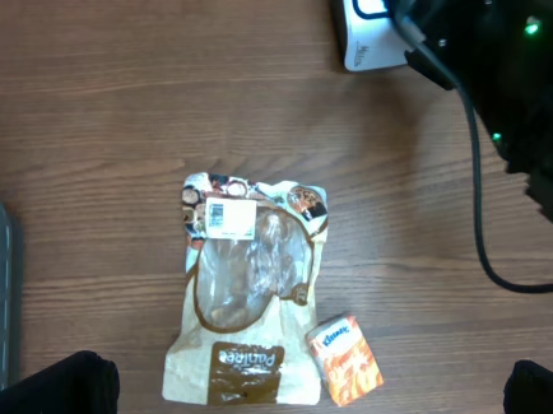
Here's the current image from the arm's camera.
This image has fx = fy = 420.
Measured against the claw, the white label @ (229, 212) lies left.
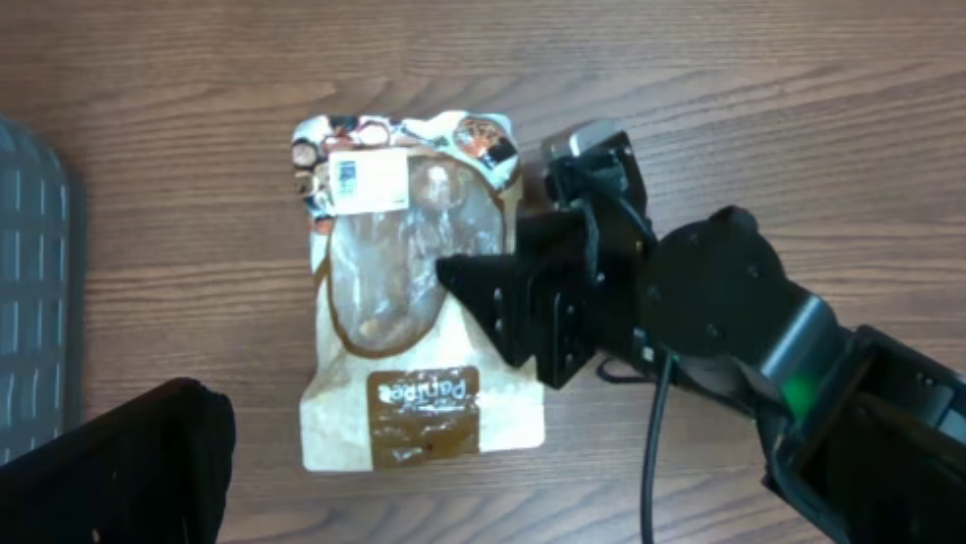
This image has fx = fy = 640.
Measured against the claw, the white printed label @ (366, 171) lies left.
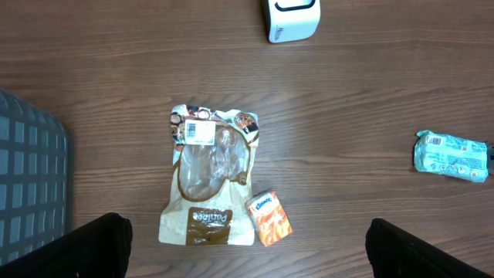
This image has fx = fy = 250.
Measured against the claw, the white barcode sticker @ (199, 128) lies left.
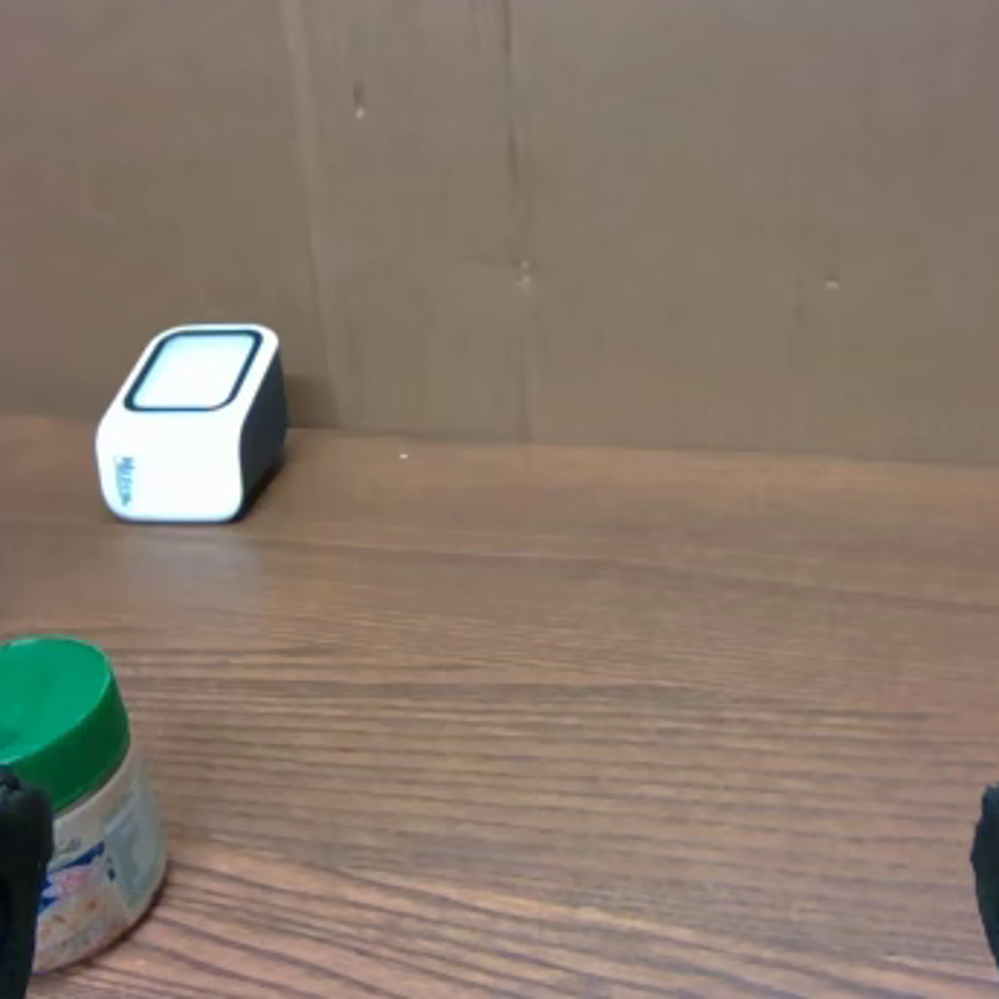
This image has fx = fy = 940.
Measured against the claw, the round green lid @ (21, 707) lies left.
